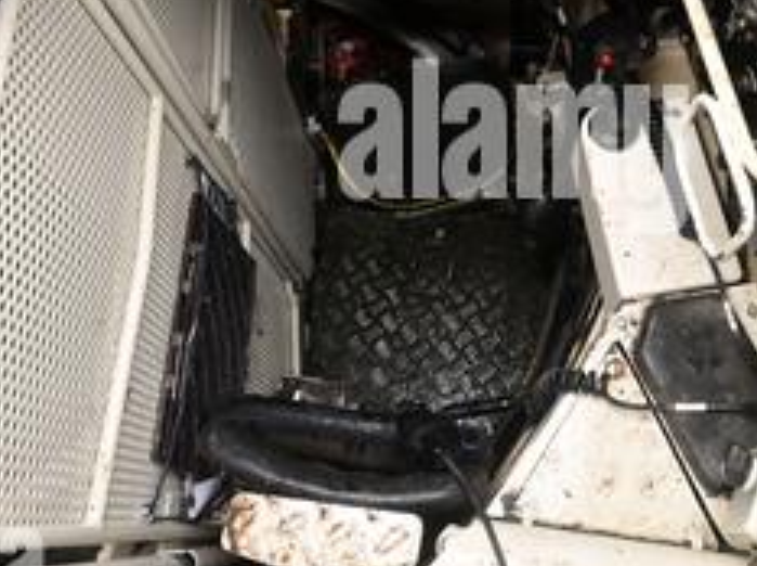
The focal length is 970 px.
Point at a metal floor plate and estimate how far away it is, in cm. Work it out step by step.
Location: (423, 307)
Opposite edges: (310, 313), (544, 300)
Apparent size = sqrt((544 - 310)^2 + (313 - 300)^2) = 234 px
Real size ≈ 44.9 cm
Distance from the camera = focal length * real size / apparent size = 970 * 44.9 / 234 = 186.1 cm
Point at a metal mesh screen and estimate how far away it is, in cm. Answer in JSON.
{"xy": [30, 281], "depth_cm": 86.6}
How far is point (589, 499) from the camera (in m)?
1.097
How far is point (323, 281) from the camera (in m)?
1.900
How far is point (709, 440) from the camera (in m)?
1.135
